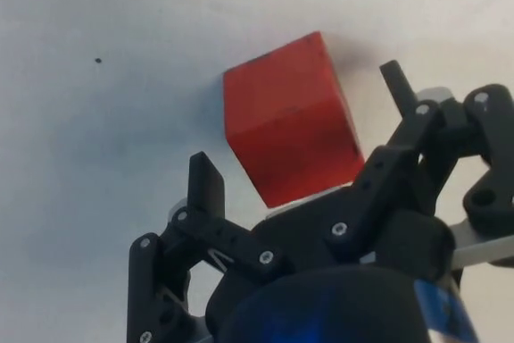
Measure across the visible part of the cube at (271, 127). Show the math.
Real size ≈ 5.0 cm
Edge pixels: (228, 143), (345, 102)
Size in the image = √((345 - 228)² + (143 - 102)²) = 124 px
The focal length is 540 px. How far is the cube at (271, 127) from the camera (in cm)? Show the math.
Depth = focal length × real size / size in the image = 540 × 5.0 / 124 = 21.8 cm
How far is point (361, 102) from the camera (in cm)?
27.4
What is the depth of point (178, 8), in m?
0.238
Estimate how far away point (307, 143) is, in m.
0.225
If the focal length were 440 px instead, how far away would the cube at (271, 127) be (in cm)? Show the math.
Depth = focal length × real size / size in the image = 440 × 5.0 / 124 = 17.7 cm
